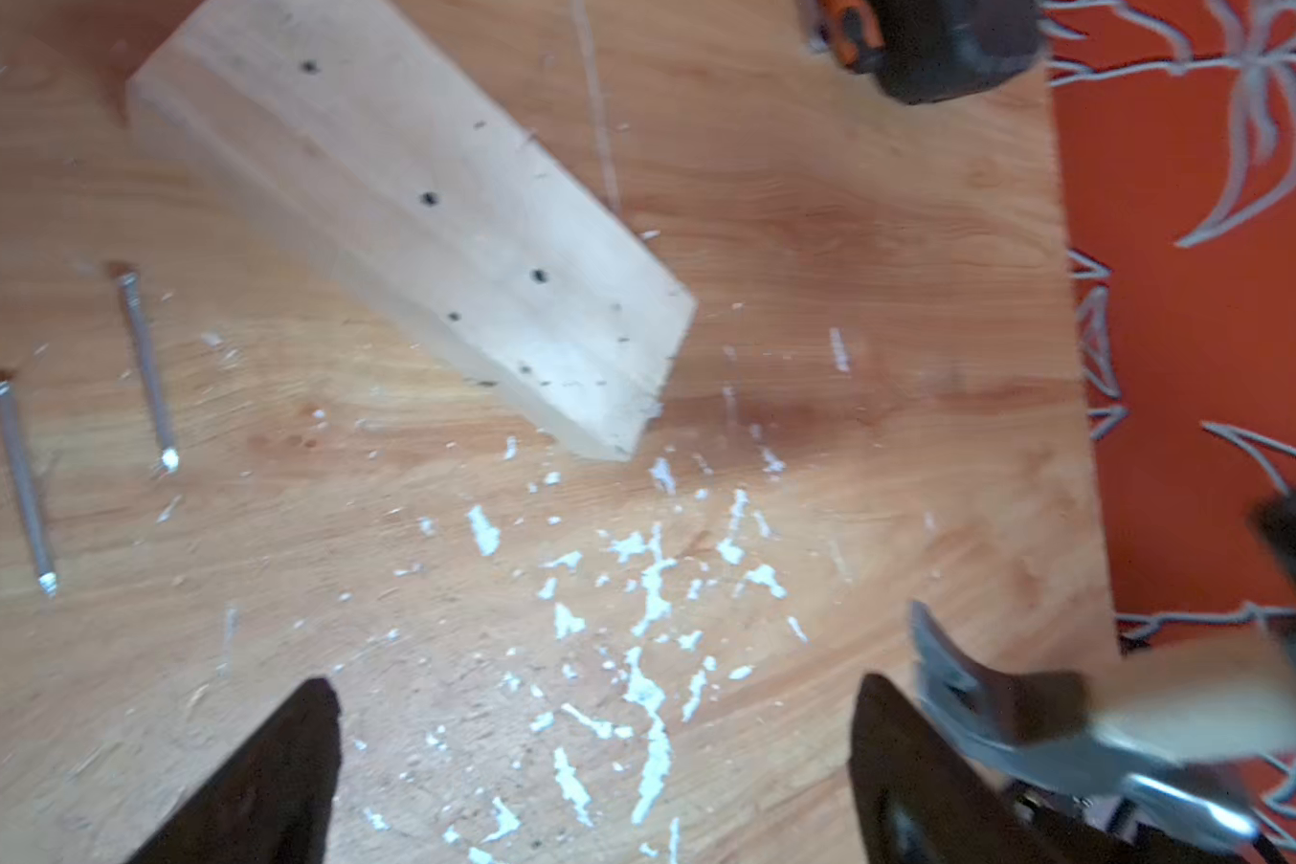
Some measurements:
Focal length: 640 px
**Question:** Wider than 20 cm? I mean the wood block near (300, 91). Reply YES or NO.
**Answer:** NO

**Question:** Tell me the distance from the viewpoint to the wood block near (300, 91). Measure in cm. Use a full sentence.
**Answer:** From where the picture was taken, the wood block near (300, 91) is about 20.5 cm away.

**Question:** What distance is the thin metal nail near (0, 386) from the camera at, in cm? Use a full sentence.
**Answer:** The camera sees the thin metal nail near (0, 386) at a depth of 18.7 cm.

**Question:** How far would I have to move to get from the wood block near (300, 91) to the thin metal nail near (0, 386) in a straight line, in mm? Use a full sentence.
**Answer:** The distance of the wood block near (300, 91) from the thin metal nail near (0, 386) is about 119 mm.

